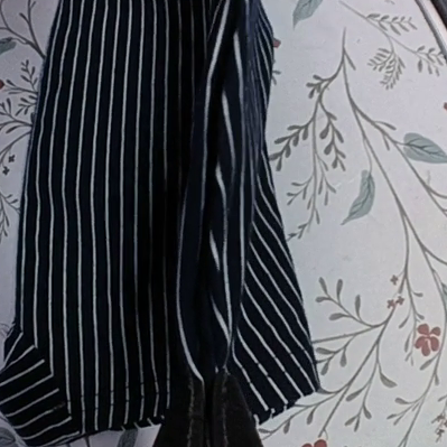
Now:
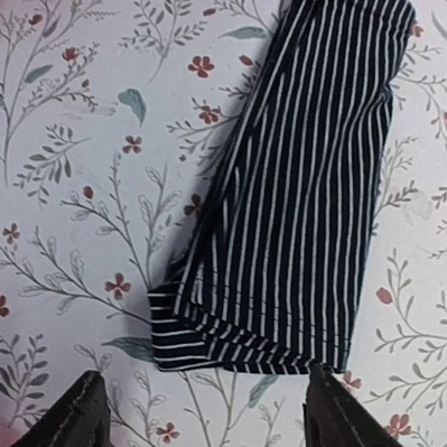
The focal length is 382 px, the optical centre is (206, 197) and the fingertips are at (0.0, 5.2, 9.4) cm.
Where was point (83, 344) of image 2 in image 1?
out of view
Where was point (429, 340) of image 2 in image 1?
[320, 346]
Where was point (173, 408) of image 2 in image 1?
out of view
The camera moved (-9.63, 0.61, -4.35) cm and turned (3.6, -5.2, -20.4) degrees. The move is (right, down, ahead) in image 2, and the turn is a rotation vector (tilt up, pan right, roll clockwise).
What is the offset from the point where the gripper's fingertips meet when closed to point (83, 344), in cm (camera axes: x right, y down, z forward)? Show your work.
Same point in image 1: out of view, so can't triangulate
Depth ≈ 19.5 cm
Right of the camera ≈ -6.9 cm
Down from the camera ≈ 8.2 cm
Offset = (right, down, depth) - fingertips = (-6.9, 8.2, 19.5) - (0.0, 5.2, 9.4) = (-6.9, 3.0, 10.1) cm
Would closing now pinch that exact spot? no
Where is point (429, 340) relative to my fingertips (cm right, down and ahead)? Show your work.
Same point in image 1: (320, 346)
Lens distortion: too large to triangulate
Depth ≈ 18.9 cm
Right of the camera ≈ 13.2 cm
Down from the camera ≈ 8.4 cm
Offset = (right, down, depth) - fingertips = (13.2, 8.4, 18.9) - (0.0, 5.2, 9.4) = (13.2, 3.2, 9.5) cm
Would closing now pinch that exact spot? no
